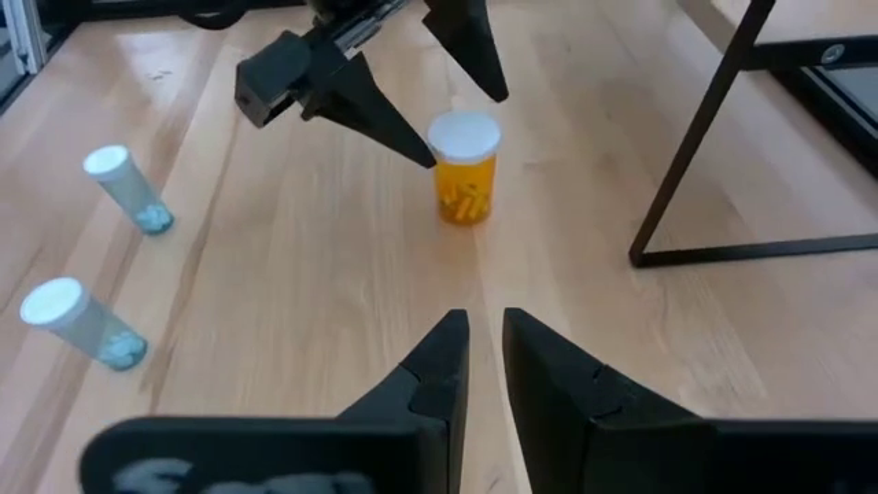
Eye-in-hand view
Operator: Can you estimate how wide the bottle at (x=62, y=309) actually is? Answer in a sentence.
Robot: The span of the bottle at (x=62, y=309) from edge to edge is 2.5 centimeters.
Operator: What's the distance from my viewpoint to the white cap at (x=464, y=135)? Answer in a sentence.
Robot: Along the camera's viewing axis, the white cap at (x=464, y=135) is 27.0 centimeters out.
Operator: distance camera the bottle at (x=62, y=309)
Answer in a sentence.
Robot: The distance from the camera to the bottle at (x=62, y=309) is 20.9 centimeters.
